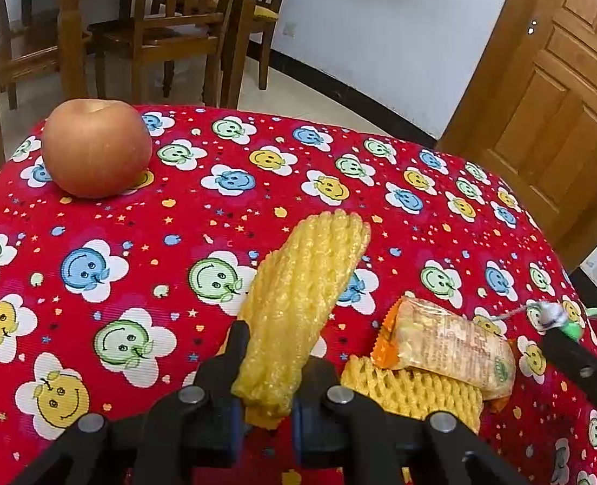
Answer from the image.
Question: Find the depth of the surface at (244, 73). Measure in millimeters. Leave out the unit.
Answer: 1788

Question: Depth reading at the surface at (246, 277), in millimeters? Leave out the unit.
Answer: 177

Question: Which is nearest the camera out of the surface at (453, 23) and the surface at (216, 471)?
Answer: surface at (216, 471)

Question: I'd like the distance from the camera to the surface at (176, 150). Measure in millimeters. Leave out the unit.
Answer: 242

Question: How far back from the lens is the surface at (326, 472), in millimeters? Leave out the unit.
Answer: 119

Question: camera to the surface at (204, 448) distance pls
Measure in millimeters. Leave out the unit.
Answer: 58

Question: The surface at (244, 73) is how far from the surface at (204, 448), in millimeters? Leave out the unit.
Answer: 2044

